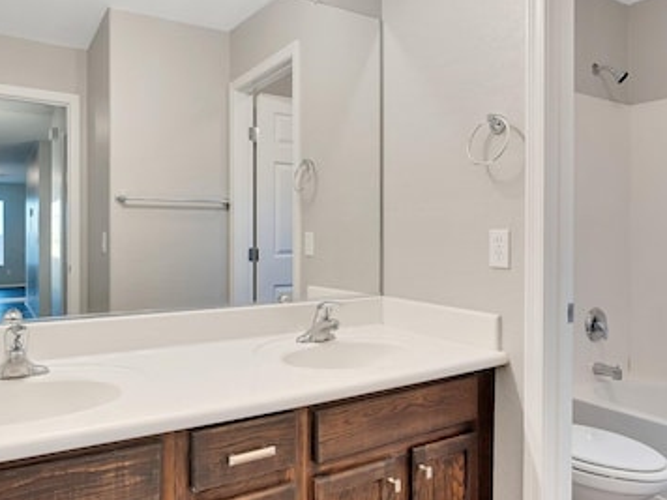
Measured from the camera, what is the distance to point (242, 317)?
1805 millimetres

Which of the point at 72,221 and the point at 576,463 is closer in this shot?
the point at 72,221

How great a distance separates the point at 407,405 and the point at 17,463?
3.03 feet

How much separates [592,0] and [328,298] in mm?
2183

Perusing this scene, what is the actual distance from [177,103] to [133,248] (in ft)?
1.63

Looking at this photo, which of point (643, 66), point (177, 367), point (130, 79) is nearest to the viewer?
point (177, 367)

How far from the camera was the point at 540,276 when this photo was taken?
1520mm

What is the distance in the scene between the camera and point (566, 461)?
1562mm

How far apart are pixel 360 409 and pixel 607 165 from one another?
222cm

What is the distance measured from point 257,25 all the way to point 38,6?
684 mm

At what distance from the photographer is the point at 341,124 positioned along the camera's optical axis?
207 centimetres

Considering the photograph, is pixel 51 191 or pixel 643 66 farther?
pixel 643 66

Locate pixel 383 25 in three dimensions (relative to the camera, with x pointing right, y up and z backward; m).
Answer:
(0.19, 0.88, -2.09)

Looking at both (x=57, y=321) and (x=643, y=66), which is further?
(x=643, y=66)

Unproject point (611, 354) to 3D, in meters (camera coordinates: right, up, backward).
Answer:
(1.47, -0.55, -2.92)

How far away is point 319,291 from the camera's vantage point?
2.02 meters

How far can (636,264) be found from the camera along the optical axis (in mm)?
3015

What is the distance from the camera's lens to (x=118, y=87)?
5.34 ft

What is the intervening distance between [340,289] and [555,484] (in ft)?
3.06

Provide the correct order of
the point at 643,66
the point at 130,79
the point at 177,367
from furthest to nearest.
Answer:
the point at 643,66 → the point at 130,79 → the point at 177,367

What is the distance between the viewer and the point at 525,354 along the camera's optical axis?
157cm

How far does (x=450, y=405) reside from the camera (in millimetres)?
1556

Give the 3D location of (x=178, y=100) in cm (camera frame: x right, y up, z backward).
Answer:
(-51, 50, -174)
